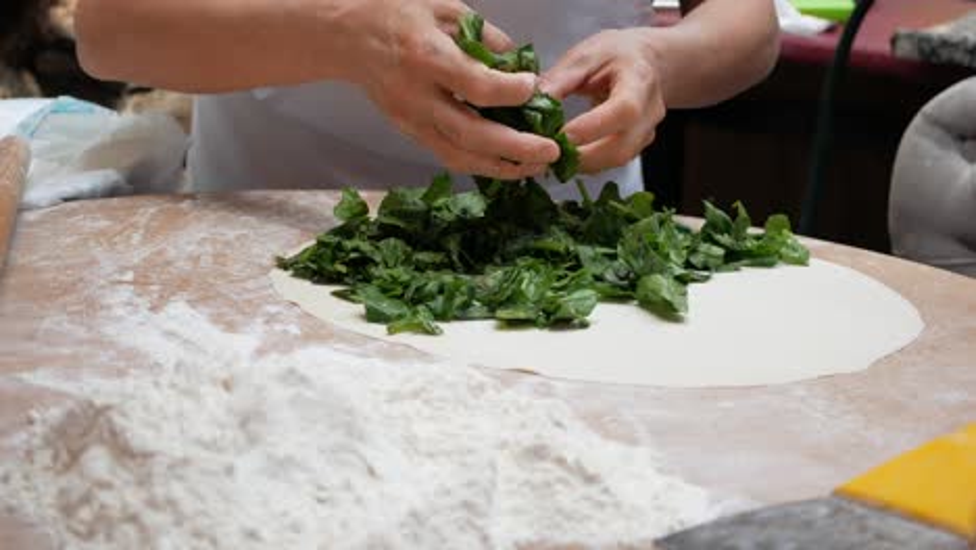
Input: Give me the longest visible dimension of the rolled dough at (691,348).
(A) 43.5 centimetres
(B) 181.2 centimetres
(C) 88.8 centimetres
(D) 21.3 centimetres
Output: (A)
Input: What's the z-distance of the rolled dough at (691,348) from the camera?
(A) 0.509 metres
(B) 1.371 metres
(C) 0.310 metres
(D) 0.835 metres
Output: (B)
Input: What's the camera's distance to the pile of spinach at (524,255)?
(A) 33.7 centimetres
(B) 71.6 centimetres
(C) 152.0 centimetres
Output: (C)
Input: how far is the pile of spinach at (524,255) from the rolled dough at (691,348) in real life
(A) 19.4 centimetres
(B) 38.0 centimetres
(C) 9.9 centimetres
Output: (A)
